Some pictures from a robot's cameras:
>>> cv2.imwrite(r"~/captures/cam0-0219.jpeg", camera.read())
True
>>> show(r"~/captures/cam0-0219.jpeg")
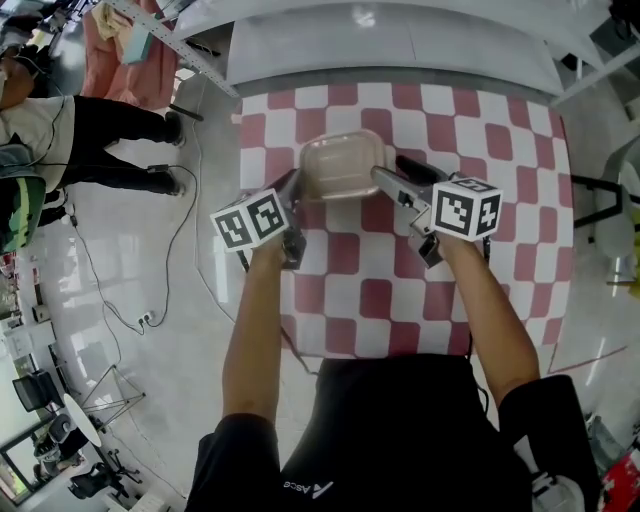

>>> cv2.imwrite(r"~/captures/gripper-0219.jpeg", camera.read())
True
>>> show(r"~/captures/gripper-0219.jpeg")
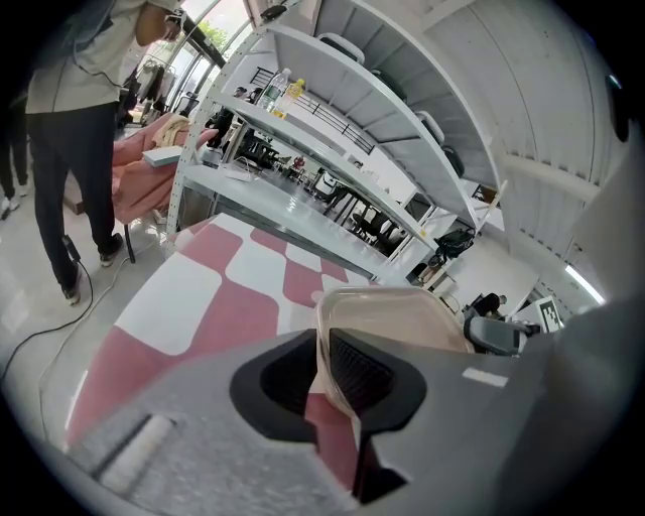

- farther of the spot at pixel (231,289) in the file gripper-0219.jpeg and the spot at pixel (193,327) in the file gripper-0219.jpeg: The spot at pixel (231,289) in the file gripper-0219.jpeg
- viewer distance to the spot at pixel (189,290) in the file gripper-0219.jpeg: 110 mm
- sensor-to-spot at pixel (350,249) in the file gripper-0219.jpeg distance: 1097 mm
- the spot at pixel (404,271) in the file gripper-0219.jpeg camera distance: 1778 mm
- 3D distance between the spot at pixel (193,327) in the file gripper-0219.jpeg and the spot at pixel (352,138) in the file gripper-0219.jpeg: 8274 mm
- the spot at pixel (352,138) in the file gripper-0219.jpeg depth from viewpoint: 5989 mm
